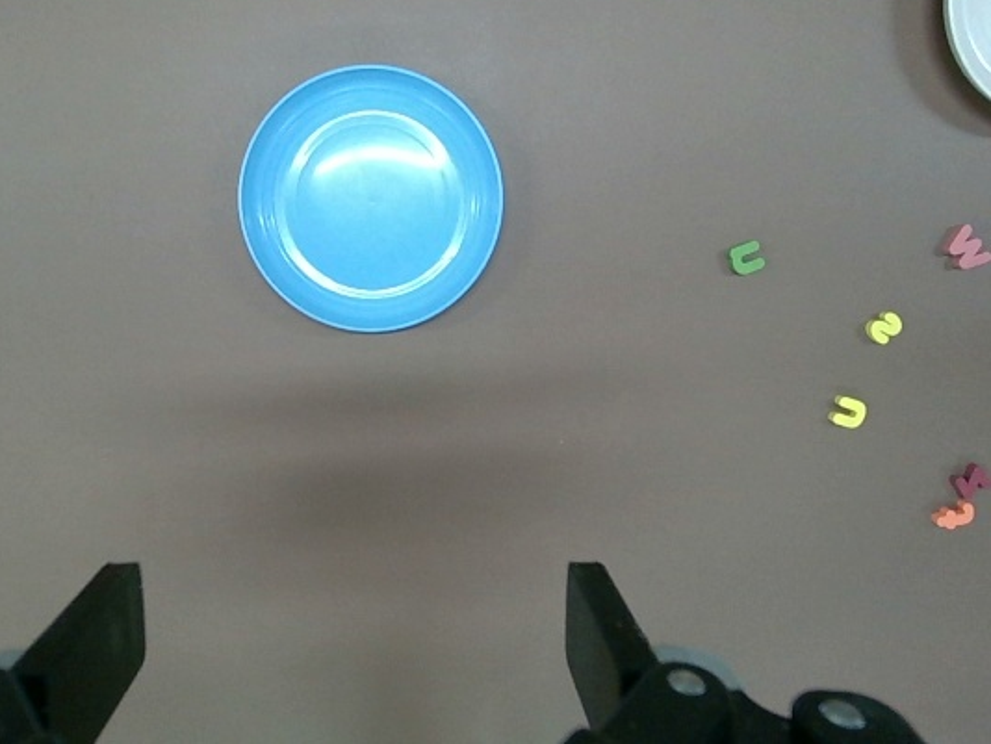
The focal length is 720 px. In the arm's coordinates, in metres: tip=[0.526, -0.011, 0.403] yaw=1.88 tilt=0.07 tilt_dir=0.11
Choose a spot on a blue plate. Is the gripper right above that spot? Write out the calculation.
Blue plate: at (370, 177)
Spot straight below the gripper: (396, 309)
Error right in the image: about -0.018 m
Error up in the image: about 0.101 m
Image right, in the arm's axes = (cos(yaw), sin(yaw)) = (cos(1.88), sin(1.88)) = (-0.304, 0.953)
Image up, in the arm's axes = (-sin(yaw), cos(yaw)) = (-0.953, -0.304)
Move = error right * image right + error up * image up = -0.018 * (-0.304, 0.953) + 0.101 * (-0.953, -0.304) = (-0.091, -0.048) m
Goal = tip + move = (0.526, -0.011) + (-0.091, -0.048) = (0.435, -0.059) m
Length of the move = sqrt((-0.091)^2 + (-0.048)^2) = 0.103 m
Lined up (within 0.02 m)? 0.103 >= 0.02, so no
